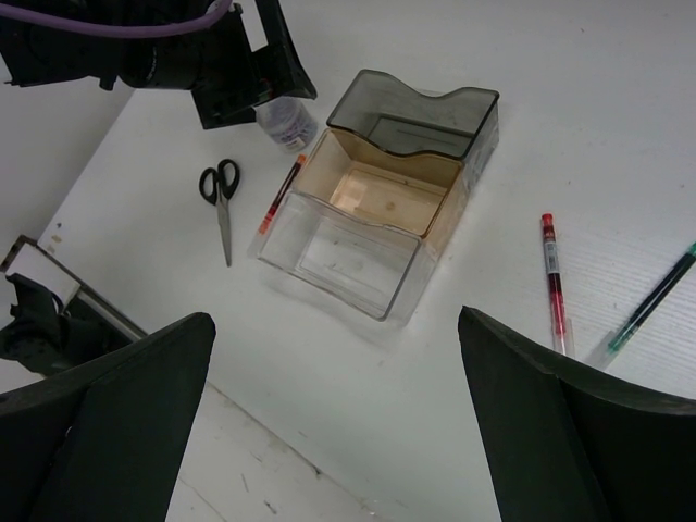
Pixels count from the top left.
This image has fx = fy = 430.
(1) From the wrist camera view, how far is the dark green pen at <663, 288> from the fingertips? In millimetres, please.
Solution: 320 mm
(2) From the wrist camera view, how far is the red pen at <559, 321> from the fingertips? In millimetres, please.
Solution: 282 mm
